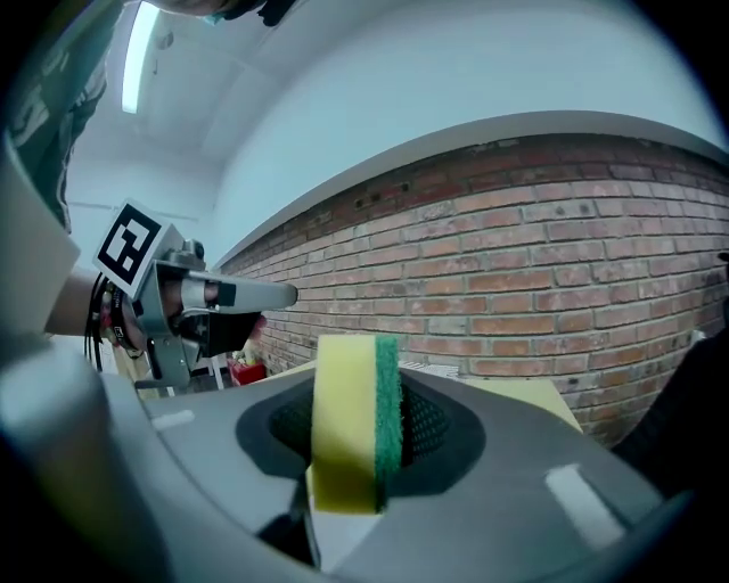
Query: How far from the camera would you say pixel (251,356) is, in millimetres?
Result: 1061 millimetres
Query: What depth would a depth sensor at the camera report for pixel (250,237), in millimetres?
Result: 1015 millimetres
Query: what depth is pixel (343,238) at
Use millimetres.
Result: 690 millimetres
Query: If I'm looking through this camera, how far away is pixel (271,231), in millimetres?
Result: 1055 millimetres
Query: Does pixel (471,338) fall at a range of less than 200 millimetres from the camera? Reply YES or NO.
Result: NO
